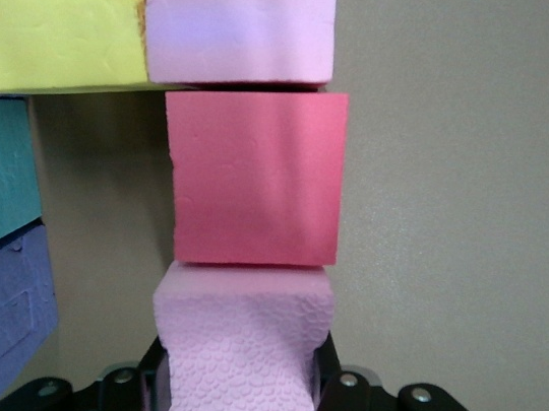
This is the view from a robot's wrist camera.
Which is farther out, the spot at pixel <525, 73> or the pink block seen at <243, 356>? the spot at pixel <525, 73>
Does the spot at pixel <450, 165> lie farther from the camera than the spot at pixel <462, 370>? nope
What distance separates the spot at pixel <26, 118> from the camera? 7 inches
Report the depth value at the spot at pixel <410, 350>. 8 inches
